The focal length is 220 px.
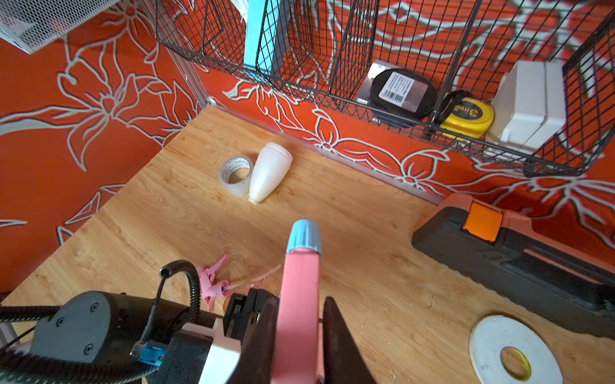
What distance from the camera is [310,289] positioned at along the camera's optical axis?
7.8 centimetres

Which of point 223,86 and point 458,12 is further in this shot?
point 223,86

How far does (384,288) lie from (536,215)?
1.061ft

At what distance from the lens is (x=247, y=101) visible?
68.4 cm

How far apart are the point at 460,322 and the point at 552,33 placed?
1.365ft

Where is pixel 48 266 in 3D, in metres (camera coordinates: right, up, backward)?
(-0.634, -0.186, -0.539)

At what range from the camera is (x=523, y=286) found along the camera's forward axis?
30.8 cm

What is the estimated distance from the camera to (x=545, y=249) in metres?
0.253

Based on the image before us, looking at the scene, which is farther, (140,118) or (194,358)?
(140,118)

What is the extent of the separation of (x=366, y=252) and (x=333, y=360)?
0.431 m

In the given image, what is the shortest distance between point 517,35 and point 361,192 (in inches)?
13.87

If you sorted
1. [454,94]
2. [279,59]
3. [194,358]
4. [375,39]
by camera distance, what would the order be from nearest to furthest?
1. [194,358]
2. [454,94]
3. [279,59]
4. [375,39]

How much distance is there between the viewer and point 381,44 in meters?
0.346

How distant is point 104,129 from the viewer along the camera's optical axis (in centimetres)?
59.4

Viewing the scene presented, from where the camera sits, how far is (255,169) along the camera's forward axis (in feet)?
1.735

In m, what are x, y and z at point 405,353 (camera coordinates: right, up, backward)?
(0.184, -0.271, -0.376)

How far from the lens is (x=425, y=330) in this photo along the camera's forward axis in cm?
38.9

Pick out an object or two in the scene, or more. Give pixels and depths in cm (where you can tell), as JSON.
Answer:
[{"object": "cream-white bottle", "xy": [269, 170], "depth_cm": 52.2}, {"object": "clear tape roll", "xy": [234, 173]}, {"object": "pink-and-blue nozzle", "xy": [301, 266]}]
